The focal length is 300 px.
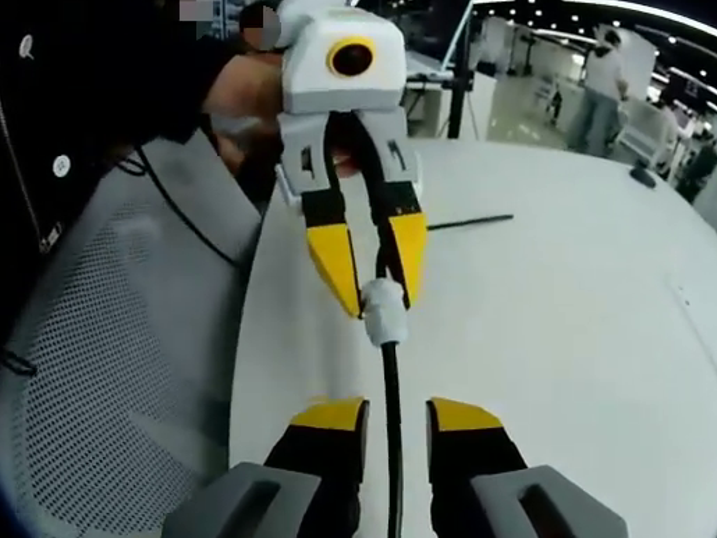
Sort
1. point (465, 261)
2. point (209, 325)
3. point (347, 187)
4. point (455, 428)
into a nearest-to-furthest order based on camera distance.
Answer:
point (455, 428) < point (209, 325) < point (465, 261) < point (347, 187)

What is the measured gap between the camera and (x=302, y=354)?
23.8 centimetres

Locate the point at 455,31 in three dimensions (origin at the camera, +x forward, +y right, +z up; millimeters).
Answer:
(422, 183, 473)

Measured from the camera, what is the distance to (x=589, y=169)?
0.537 meters

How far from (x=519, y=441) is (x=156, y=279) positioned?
314 millimetres

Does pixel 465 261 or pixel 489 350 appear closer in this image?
pixel 489 350

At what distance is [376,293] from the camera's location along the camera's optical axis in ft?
0.462

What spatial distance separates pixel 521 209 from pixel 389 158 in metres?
0.319

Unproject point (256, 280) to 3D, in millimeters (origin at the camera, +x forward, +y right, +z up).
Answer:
(299, -107, -13)

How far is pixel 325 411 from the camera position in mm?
94

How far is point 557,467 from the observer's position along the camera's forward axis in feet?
0.488

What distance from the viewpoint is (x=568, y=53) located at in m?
3.014

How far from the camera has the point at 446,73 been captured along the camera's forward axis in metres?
0.480

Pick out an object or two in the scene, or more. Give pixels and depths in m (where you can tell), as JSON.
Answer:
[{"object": "cable", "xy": [394, 467]}, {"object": "gland", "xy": [382, 305], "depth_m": 0.137}]

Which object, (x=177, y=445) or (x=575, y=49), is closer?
(x=177, y=445)

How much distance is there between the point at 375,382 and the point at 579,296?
9.86 inches

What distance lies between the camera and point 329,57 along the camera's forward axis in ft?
0.418

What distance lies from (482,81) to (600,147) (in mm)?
1960
